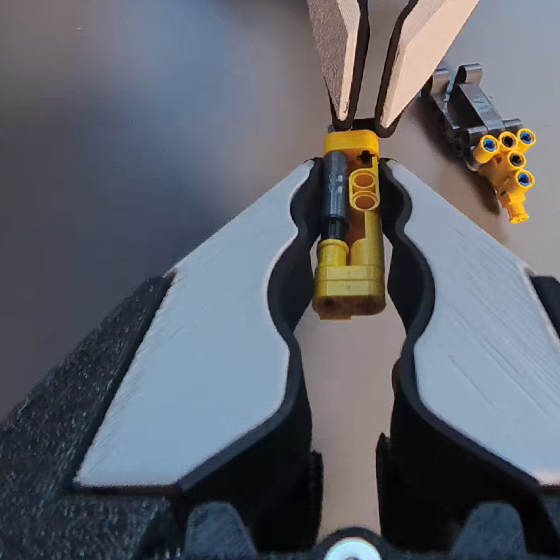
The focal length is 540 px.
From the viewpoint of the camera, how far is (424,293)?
9.1 cm

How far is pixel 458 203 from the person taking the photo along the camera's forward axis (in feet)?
0.671

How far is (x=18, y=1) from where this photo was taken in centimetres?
23.0

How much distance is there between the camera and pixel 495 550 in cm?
5.7

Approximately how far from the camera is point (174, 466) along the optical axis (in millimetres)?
70

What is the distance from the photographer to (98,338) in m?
0.089

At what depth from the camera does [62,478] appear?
7.1cm

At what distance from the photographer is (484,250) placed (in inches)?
3.81
